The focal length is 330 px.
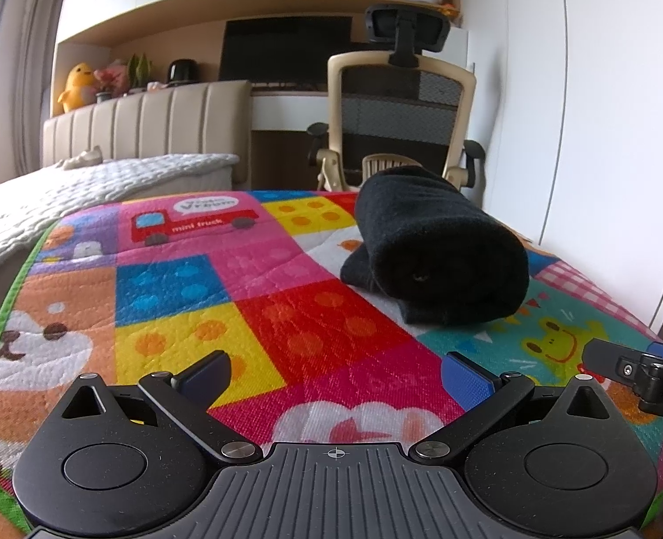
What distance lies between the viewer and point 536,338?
221 millimetres

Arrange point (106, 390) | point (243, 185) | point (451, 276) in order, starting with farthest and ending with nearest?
point (243, 185) → point (451, 276) → point (106, 390)

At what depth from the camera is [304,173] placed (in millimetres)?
1770

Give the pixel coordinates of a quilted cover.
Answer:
(92, 190)

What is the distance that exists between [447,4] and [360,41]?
54.5 centimetres

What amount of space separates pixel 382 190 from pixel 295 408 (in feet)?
0.614

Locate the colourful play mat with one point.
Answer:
(228, 292)

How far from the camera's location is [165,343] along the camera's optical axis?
0.635ft

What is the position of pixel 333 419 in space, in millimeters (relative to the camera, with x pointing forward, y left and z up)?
(154, -1, -74)

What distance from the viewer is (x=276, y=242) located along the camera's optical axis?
1.140ft

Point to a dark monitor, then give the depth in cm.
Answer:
(285, 49), 144.4 cm

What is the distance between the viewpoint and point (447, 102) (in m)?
0.908

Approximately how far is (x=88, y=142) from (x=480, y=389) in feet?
6.281

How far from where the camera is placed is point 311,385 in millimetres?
176

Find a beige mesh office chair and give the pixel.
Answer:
(400, 111)

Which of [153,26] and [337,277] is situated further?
[153,26]

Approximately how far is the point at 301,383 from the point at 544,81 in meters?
0.809

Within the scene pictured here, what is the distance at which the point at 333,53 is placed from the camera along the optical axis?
4.721 ft

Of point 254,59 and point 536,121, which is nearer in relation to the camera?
point 536,121

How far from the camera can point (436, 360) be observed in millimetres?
201

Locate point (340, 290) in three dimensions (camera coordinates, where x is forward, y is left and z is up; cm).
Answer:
(27.5, -0.8, -1.7)
